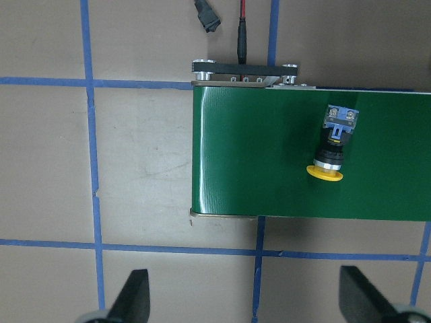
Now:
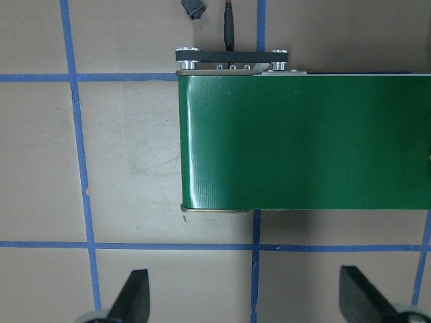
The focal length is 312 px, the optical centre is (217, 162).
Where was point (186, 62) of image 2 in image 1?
[201, 73]
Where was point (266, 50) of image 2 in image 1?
[276, 64]
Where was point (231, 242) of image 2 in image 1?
[236, 247]
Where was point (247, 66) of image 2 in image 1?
[259, 79]
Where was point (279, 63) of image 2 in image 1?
[289, 77]
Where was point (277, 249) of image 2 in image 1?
[280, 255]
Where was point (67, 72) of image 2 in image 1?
[83, 77]
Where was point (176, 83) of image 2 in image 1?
[189, 92]
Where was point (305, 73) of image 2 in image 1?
[314, 88]
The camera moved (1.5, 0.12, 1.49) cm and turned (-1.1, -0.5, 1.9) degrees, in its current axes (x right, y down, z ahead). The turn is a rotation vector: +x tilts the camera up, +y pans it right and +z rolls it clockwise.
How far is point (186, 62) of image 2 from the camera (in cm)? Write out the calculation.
Match in image 1: (201, 73)
Lens distortion: small
With the camera's turn undone = (201, 73) rotated by (1.1, 0.5, -1.9) degrees = (201, 67)
Disparity in x = 201 - 186 = 15 px
Pixels from centre = 201 - 217 = -16 px
Depth = (focal length * move right - pixels from centre * move ahead) / disparity = (312 * 1.5 - (-16) * 1.49) / 15 = (468 - (-23.84)) / 15 = 491.84 / 15 = 32.8 cm
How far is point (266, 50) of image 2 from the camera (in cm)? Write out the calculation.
Match in image 1: (276, 64)
Lens distortion: small
With the camera's turn undone = (276, 64) rotated by (1.1, 0.5, -1.9) degrees = (276, 55)
Disparity in x = 276 - 266 = 10 px
Pixels from centre = 276 - 217 = 59 px
Depth = (focal length * move right - pixels from centre * move ahead) / disparity = (312 * 1.5 - 59 * 1.49) / 10 = (468 - 87.91) / 10 = 380.09 / 10 = 38.0 cm
